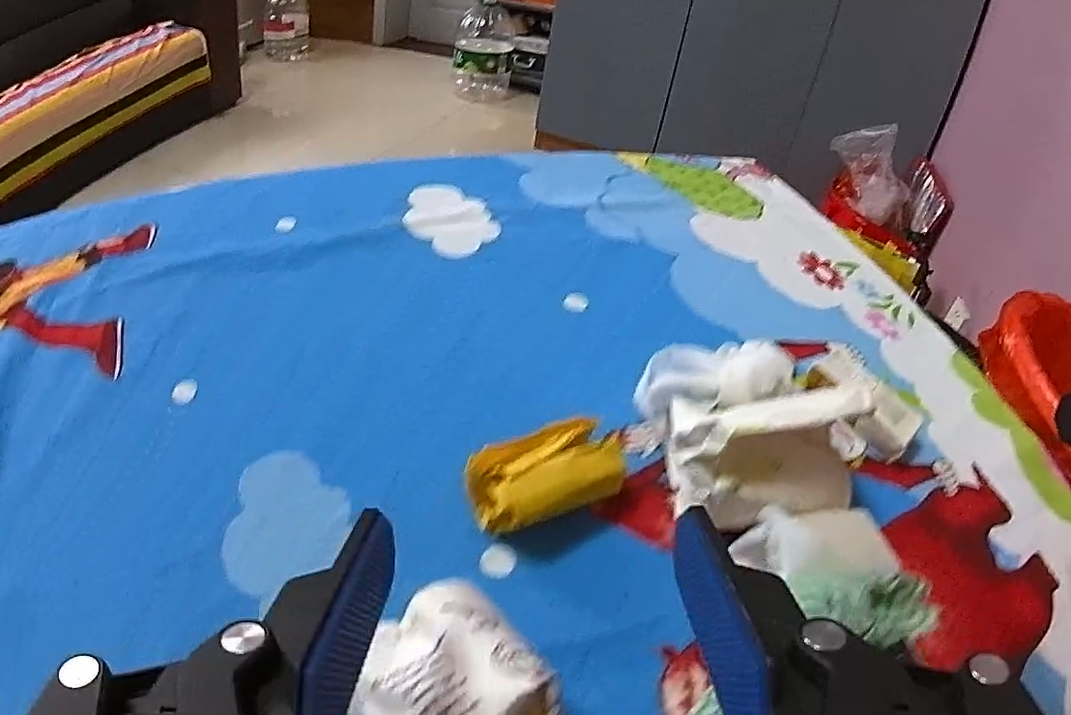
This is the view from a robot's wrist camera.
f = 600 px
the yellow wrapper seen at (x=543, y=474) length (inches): 2.4
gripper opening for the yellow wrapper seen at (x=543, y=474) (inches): 1.3
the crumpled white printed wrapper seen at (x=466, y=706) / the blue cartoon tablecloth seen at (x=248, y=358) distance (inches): 8.2
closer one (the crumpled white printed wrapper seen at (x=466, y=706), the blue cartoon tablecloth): crumpled white printed wrapper
